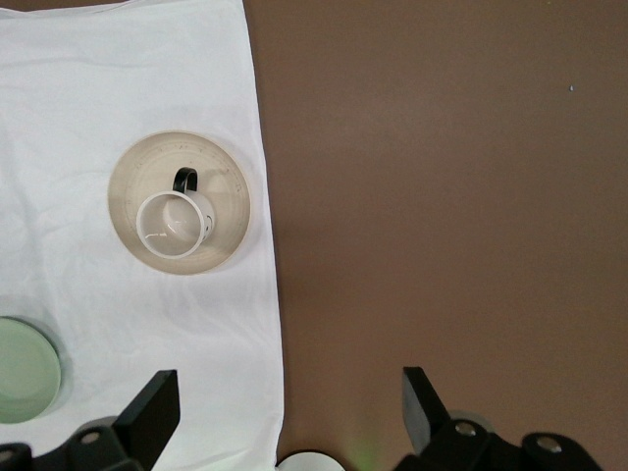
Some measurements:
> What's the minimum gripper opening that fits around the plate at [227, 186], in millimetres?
I'd estimate 223mm.
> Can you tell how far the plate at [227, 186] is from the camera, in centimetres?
I'd say 59.9cm.
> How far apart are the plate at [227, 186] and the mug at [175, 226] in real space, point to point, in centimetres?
It's about 10.3cm.
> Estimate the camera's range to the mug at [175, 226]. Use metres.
0.598m.
